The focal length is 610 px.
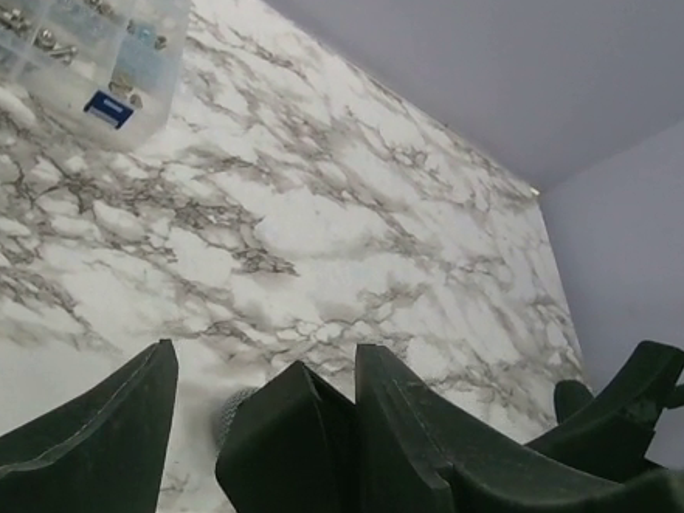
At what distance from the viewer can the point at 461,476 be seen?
7.0cm

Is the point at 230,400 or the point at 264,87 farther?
the point at 264,87

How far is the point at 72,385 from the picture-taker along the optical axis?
1.109 ft

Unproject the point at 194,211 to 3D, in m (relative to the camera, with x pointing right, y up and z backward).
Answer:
(-0.114, 0.035, -0.464)

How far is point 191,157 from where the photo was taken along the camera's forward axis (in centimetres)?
48.7

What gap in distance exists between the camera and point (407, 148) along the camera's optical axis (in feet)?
2.52

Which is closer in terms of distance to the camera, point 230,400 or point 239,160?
point 230,400

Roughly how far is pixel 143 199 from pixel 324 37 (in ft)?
1.27

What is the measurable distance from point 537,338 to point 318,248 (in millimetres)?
397

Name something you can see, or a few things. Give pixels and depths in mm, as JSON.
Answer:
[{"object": "black clip", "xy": [298, 479], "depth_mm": 130}]

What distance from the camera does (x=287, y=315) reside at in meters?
0.49

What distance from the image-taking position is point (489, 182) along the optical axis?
0.92 meters

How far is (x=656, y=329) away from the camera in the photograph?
2.896 ft

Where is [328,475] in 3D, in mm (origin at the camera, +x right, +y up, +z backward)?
(-3, -46, -126)

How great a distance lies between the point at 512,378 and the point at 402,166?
0.923 ft

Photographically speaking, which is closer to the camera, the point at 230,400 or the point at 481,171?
the point at 230,400

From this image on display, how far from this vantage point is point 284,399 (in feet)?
0.45

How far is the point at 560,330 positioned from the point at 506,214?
0.600ft
